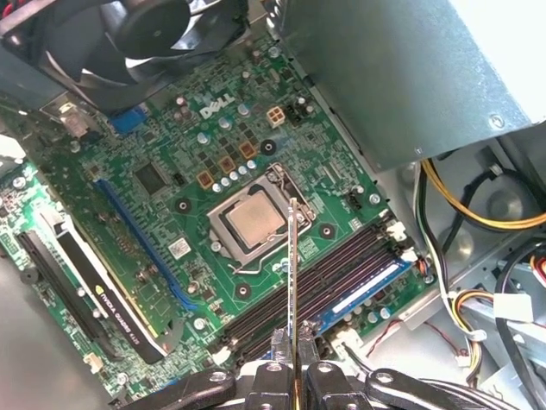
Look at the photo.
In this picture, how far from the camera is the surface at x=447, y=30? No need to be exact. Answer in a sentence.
Its depth is about 13 centimetres.
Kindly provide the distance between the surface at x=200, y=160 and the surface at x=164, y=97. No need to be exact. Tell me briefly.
Roughly 5 centimetres in a straight line.
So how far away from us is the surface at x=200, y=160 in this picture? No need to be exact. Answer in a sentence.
It's about 25 centimetres away.
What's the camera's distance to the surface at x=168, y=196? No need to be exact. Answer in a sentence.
I'd estimate 25 centimetres.
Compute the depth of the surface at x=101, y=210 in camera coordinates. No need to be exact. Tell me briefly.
Depth: 21 centimetres.
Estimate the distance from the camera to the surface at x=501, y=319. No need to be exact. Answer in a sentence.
I'd estimate 20 centimetres.
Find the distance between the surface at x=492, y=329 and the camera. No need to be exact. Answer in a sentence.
It's roughly 22 centimetres from the lens.
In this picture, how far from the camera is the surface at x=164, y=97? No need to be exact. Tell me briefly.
Maybe 25 centimetres.
